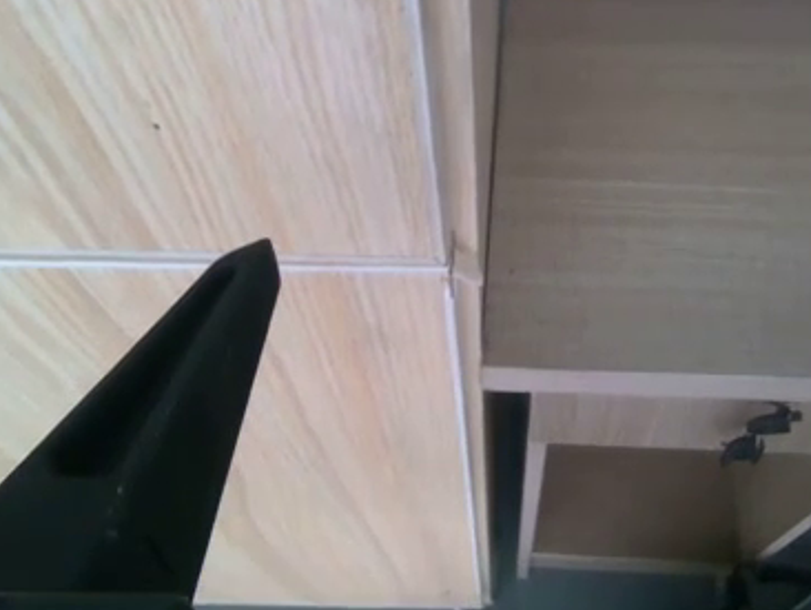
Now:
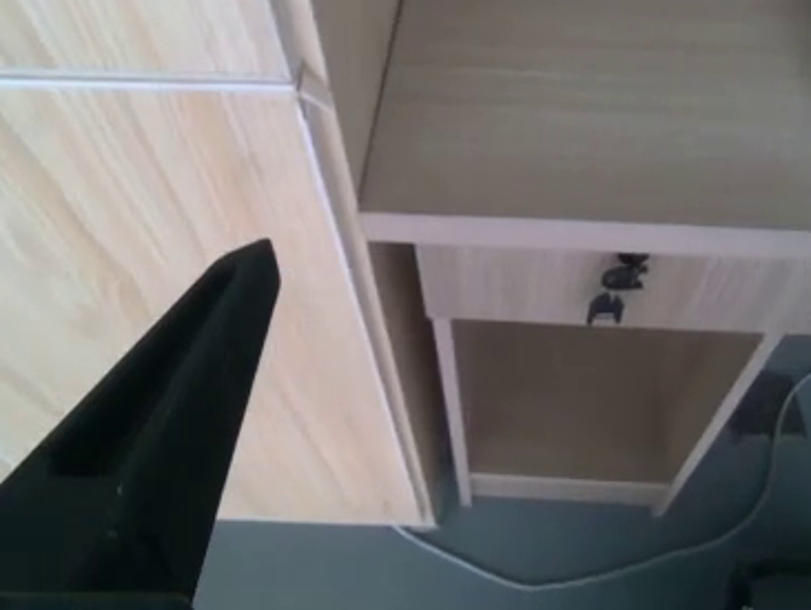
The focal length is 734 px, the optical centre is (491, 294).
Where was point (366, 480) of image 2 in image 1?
[431, 576]
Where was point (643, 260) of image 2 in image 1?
[795, 408]
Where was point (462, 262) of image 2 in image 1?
[580, 405]
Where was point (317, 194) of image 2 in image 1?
[448, 361]
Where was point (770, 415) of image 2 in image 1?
out of view
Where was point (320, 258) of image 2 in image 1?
[434, 413]
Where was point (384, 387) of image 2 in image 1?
[473, 509]
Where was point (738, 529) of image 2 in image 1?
[810, 603]
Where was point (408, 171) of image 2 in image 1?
[534, 313]
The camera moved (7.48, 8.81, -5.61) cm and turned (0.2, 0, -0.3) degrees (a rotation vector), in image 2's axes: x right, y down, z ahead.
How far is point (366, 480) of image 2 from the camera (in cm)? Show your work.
Match in image 1: (431, 576)
Lens distortion: small
Without the rotation = (431, 576) rotated by (-0.2, 0, 0.3) degrees = (429, 579)
Shift in y = 579 − 480 = 99 px
Pixels from centre = 579 − 294 = 285 px
Depth = (focal length × move down − pixels from centre × move ahead) ÷ shift = (734 × 8.81 − 285 × (-5.61)) ÷ 99 = (6466.54 − (-1598.85)) ÷ 99 = 8065.39 ÷ 99 = 81.5 cm
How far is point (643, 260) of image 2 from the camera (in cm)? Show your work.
Match in image 1: (795, 408)
Lens distortion: small
Without the rotation = (795, 408) rotated by (-0.2, 0, 0.3) degrees = (795, 412)
Shift in x = 795 − 643 = 152 px
Pixels from centre = 795 − 491 = 304 px
Depth = (focal length × move right − pixels from centre × move ahead) ÷ shift = (734 × 7.48 − 304 × (-5.61)) ÷ 152 = (5490.32 − (-1705.44)) ÷ 152 = 7195.76 ÷ 152 = 47.3 cm
